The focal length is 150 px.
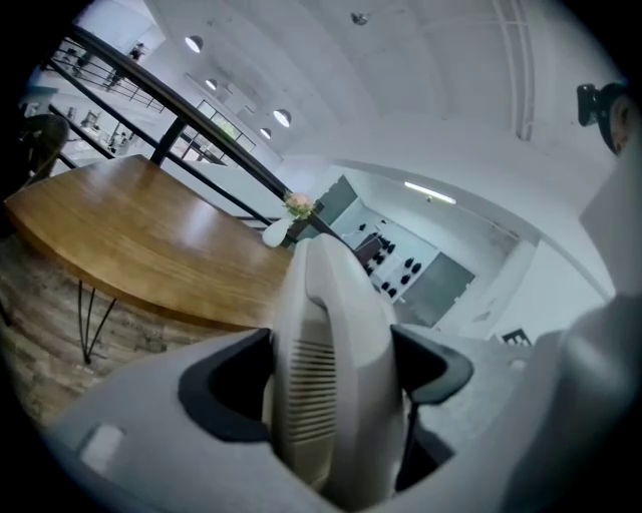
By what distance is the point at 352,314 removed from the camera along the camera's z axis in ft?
0.272

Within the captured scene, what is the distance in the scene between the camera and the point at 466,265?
9.703 feet

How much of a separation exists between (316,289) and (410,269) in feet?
14.618

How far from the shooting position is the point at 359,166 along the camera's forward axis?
2.669 meters

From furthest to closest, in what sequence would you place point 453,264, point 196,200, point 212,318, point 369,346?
1. point 453,264
2. point 196,200
3. point 212,318
4. point 369,346

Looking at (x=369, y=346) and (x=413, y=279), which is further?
(x=413, y=279)

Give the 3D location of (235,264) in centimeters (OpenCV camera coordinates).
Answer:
(-36.0, 3.2, 54.7)

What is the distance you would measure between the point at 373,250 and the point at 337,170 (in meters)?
2.943

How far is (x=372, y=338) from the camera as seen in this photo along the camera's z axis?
77 millimetres

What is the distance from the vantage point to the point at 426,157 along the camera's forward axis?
1.493 meters

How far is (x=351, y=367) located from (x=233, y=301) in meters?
0.445

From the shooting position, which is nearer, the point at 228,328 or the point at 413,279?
the point at 228,328

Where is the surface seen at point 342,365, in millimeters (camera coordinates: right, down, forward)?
(9, 58, 70)

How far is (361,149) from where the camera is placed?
2424 millimetres

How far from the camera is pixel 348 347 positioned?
0.073m

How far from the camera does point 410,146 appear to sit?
1.653 meters

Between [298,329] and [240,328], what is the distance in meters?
0.375
